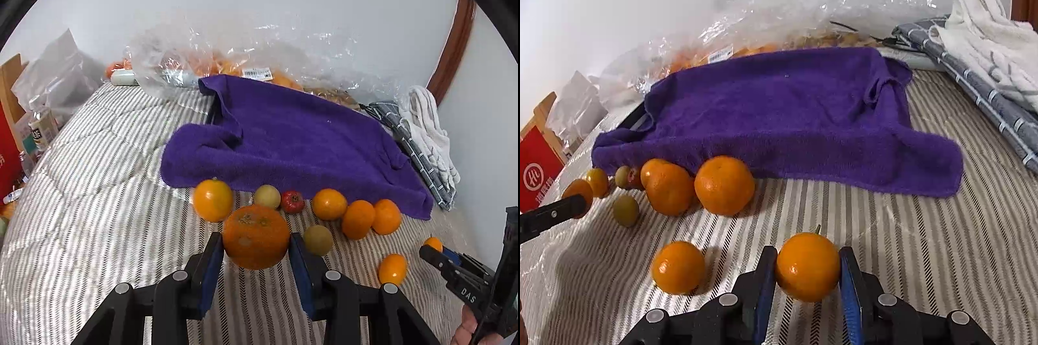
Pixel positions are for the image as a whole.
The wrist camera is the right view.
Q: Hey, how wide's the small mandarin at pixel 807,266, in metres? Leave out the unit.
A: 0.028
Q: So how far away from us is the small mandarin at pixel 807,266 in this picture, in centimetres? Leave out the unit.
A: 9.8
